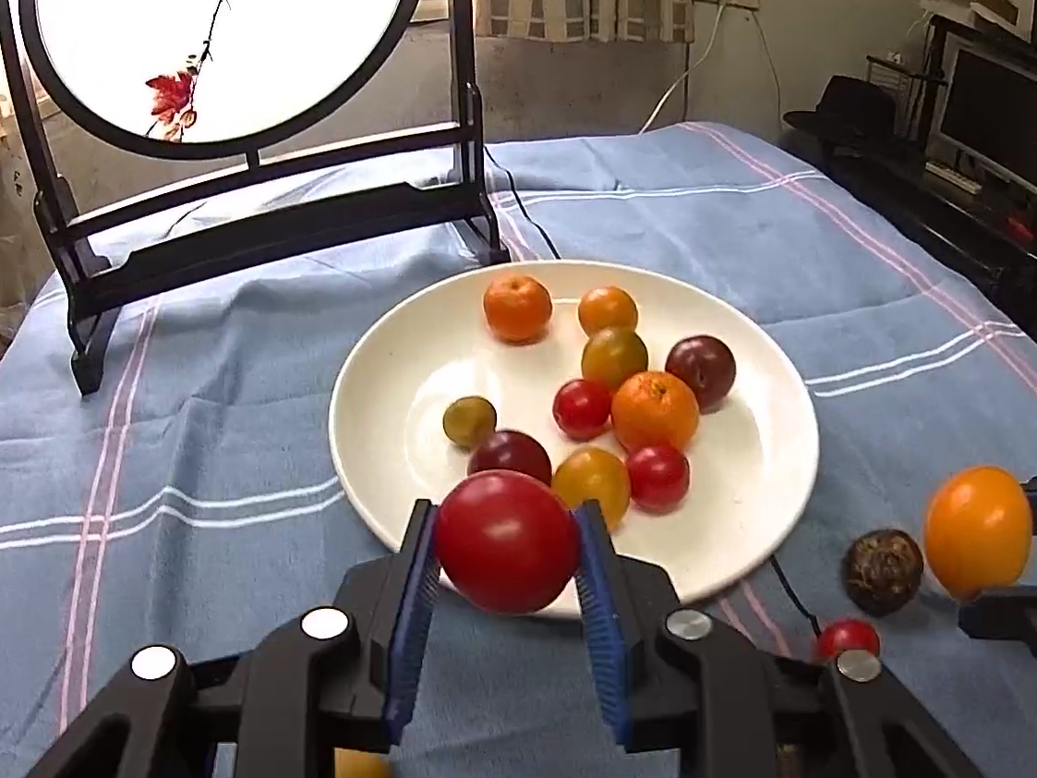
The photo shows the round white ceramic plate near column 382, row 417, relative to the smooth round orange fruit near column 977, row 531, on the left.
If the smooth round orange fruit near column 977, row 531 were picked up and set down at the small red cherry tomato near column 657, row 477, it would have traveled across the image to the left.
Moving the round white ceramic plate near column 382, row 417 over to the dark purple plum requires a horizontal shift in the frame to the right.
